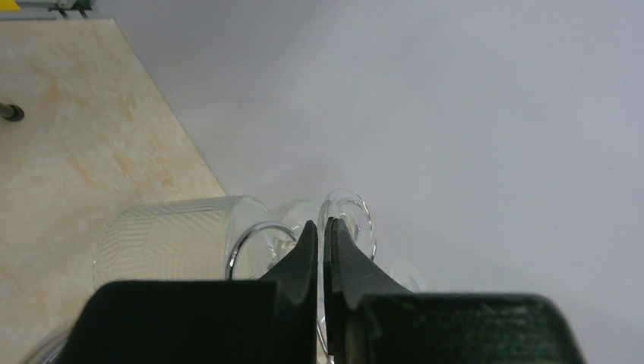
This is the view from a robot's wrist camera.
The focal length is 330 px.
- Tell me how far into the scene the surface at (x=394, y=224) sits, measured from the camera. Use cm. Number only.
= 52.6
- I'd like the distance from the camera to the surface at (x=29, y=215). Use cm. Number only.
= 35.3
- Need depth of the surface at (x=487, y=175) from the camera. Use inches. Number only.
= 17.6
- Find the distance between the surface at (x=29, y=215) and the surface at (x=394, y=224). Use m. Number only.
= 0.465
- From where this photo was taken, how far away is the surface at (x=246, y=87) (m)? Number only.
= 0.499
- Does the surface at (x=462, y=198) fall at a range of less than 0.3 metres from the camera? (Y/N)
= N
